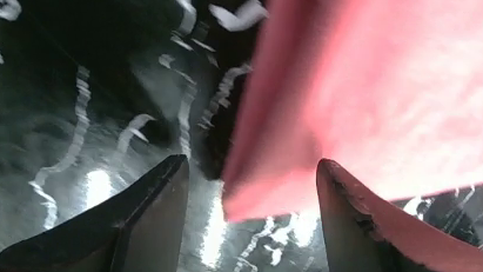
(1) What is the distance that the fingertips are from the pink cloth located at 445,44? Reply in plain English.
Solution: The gap is 7.0 centimeters.
